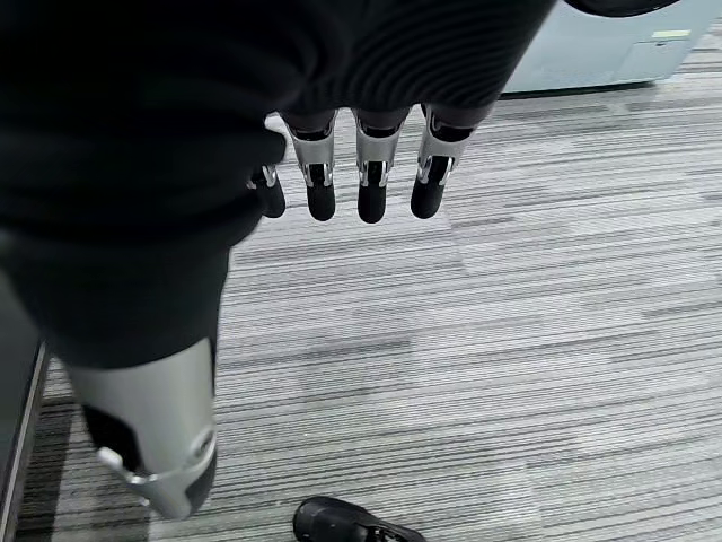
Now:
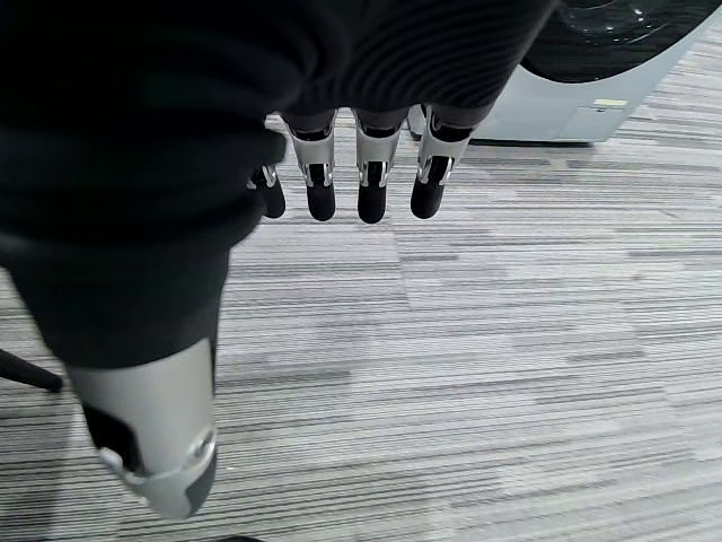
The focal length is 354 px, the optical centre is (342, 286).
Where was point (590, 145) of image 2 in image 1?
[651, 84]
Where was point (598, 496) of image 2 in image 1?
[686, 452]
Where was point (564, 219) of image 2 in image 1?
[629, 167]
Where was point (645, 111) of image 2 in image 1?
[711, 40]
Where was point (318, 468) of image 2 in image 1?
[389, 432]
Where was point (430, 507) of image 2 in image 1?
[505, 468]
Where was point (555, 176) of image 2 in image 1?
[615, 122]
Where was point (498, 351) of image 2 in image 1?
[565, 311]
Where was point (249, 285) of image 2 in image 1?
[305, 264]
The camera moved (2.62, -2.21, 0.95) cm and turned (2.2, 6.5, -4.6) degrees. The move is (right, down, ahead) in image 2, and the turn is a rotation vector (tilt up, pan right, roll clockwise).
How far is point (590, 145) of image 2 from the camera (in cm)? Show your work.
In image 1: (651, 84)
Lens distortion: small
With the camera's turn undone = (651, 84) rotated by (-2.2, -6.5, 4.6) degrees = (594, 139)
Shift in y = 139 − 145 = -6 px, too small to triangulate
Depth ≈ 94.2 cm
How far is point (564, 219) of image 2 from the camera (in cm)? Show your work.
In image 1: (629, 167)
Lens distortion: small
With the camera's turn undone = (629, 167) rotated by (-2.2, -6.5, 4.6) degrees = (572, 210)
Shift in y = 210 − 219 = -9 px, too small to triangulate
Depth ≈ 80.8 cm
